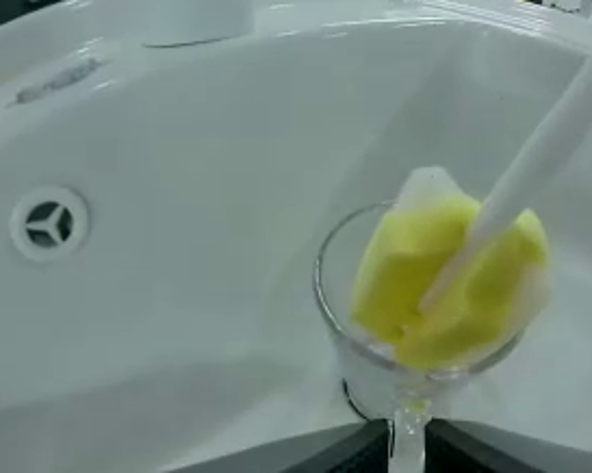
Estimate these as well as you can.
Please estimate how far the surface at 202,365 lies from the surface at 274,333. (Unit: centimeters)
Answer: 4.4 centimeters
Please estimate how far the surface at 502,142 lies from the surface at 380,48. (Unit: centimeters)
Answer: 12.4 centimeters
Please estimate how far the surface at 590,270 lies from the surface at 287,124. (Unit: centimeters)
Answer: 23.7 centimeters
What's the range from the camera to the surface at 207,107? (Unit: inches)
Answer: 5.3 inches
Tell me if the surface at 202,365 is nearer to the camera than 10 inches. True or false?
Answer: true
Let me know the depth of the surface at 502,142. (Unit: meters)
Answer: 0.216 meters
